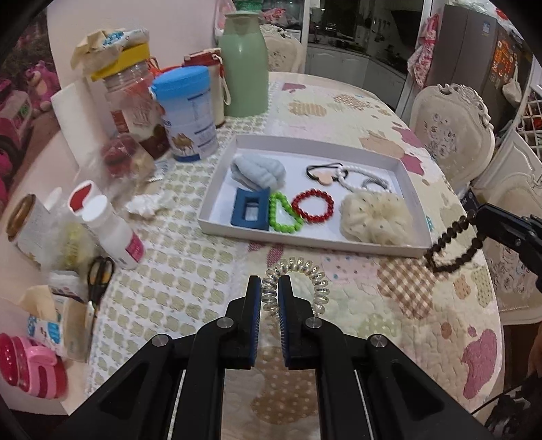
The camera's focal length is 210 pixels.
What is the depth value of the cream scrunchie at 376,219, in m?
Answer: 0.262 m
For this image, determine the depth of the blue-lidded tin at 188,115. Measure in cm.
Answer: 30.4 cm
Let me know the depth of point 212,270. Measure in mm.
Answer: 255 mm
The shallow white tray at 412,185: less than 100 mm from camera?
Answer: No
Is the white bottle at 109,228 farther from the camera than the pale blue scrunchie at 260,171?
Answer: No
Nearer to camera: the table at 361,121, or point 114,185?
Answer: Point 114,185
